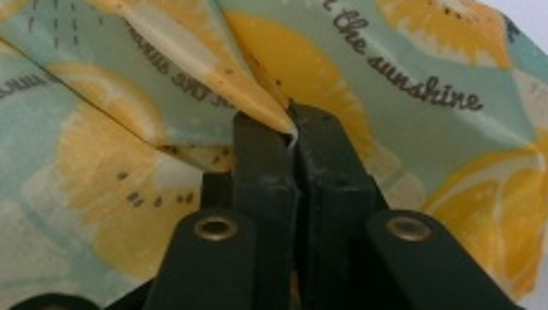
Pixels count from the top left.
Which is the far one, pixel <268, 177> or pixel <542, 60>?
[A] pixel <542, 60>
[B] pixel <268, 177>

[A]

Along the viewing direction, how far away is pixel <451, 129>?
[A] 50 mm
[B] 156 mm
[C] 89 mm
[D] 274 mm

[C]

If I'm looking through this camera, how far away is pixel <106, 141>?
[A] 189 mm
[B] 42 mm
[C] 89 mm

[C]

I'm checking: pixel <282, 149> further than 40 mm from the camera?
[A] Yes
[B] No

[A]

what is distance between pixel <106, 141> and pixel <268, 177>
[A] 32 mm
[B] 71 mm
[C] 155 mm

[A]

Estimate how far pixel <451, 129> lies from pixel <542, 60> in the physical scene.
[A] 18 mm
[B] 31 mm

[B]

